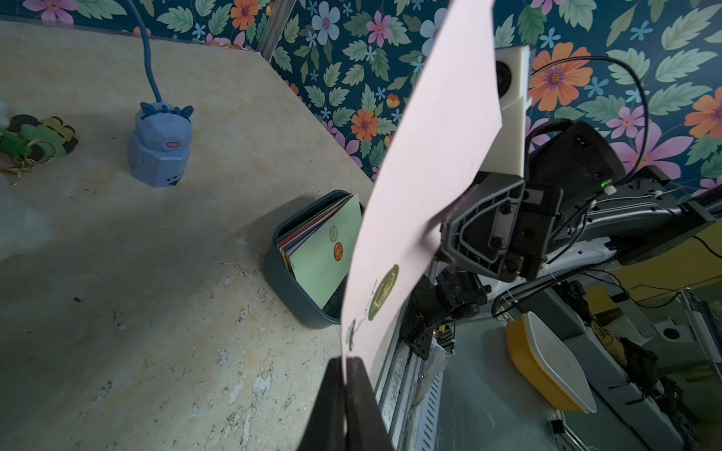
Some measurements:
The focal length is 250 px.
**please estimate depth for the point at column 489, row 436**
19.0 inches

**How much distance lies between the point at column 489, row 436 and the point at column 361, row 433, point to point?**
23.6 inches

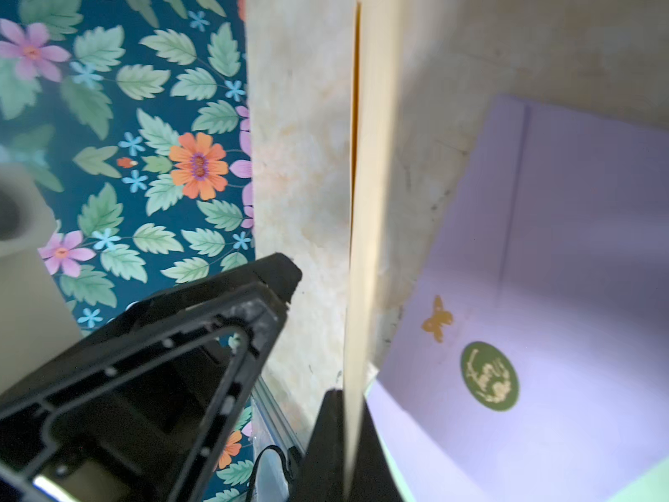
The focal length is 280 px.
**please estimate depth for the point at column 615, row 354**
3.9 inches

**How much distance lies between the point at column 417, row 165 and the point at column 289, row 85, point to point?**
8.2 inches

